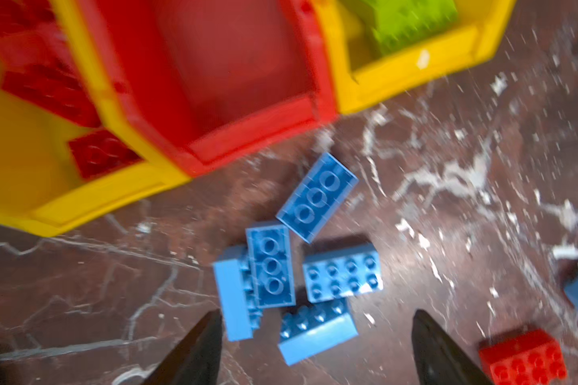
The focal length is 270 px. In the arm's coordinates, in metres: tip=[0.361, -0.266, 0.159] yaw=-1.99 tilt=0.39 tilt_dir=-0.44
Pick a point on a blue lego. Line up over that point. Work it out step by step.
Blue lego: pixel (321, 327)
Going straight down, the gripper lands at: (312, 229)
Gap right in the image ≈ 0.008 m
Gap up in the image ≈ -0.074 m
Image right, in the arm's axes = (cos(yaw), sin(yaw)) = (cos(-1.99), sin(-1.99)) = (-0.407, -0.913)
Image up, in the arm's axes = (-sin(yaw), cos(yaw)) = (0.913, -0.407)
Move = gap right × image right + gap up × image up = 0.008 × (-0.407, -0.913) + (-0.074) × (0.913, -0.407) = (-0.071, 0.023) m
Goal = tip + move = (0.361, -0.266) + (-0.071, 0.023) = (0.290, -0.243) m
Length of the move = √((-0.071)² + 0.023²) = 0.075 m
Lined up to begin with (within 0.02 m)? 0.075 ≥ 0.02, so no
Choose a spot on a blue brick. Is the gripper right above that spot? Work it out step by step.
Blue brick: pixel (319, 195)
Going straight down, the gripper lands at: (312, 229)
Gap right in the image ≈ 0.005 m
Gap up in the image ≈ 0.025 m
Image right, in the arm's axes = (cos(yaw), sin(yaw)) = (cos(-1.99), sin(-1.99)) = (-0.407, -0.913)
Image up, in the arm's axes = (-sin(yaw), cos(yaw)) = (0.913, -0.407)
Move = gap right × image right + gap up × image up = 0.005 × (-0.407, -0.913) + 0.025 × (0.913, -0.407) = (0.021, -0.015) m
Goal = tip + move = (0.361, -0.266) + (0.021, -0.015) = (0.382, -0.281) m
Length of the move = √(0.021² + (-0.015)²) = 0.026 m
Lined up (within 0.02 m)? 0.026 ≥ 0.02, so no
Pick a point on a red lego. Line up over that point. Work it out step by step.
Red lego: pixel (524, 362)
Going straight down, the gripper lands at: (312, 229)
Gap right in the image ≈ 0.189 m
Gap up in the image ≈ -0.116 m
Image right, in the arm's axes = (cos(yaw), sin(yaw)) = (cos(-1.99), sin(-1.99)) = (-0.407, -0.913)
Image up, in the arm's axes = (-sin(yaw), cos(yaw)) = (0.913, -0.407)
Move = gap right × image right + gap up × image up = 0.189 × (-0.407, -0.913) + (-0.116) × (0.913, -0.407) = (-0.183, -0.125) m
Goal = tip + move = (0.361, -0.266) + (-0.183, -0.125) = (0.178, -0.391) m
Length of the move = √((-0.183)² + (-0.125)²) = 0.222 m
Lined up to begin with (within 0.02 m)? 0.222 ≥ 0.02, so no
